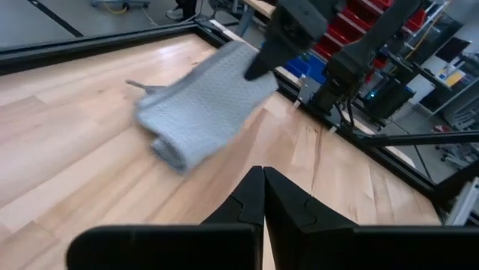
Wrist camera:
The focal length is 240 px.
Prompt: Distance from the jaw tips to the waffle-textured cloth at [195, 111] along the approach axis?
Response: Roughly 0.224 m ahead of the tips.

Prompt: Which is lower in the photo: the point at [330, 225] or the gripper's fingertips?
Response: The point at [330, 225] is lower in the photo.

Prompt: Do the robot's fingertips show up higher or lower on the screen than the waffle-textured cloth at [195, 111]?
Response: In the image, the robot's fingertips appear lower than the waffle-textured cloth at [195, 111].

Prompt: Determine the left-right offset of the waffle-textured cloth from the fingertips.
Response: Roughly 0.073 m to the left for the waffle-textured cloth.

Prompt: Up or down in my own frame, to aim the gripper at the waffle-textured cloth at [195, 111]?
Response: In the end effector's frame, pointing straight at the waffle-textured cloth at [195, 111] requires the gripper to move down.

